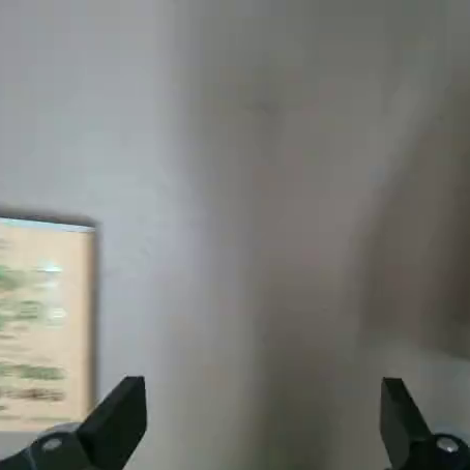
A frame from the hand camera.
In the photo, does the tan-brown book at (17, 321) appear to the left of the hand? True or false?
true

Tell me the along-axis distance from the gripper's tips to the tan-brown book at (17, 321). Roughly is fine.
8 inches or so.

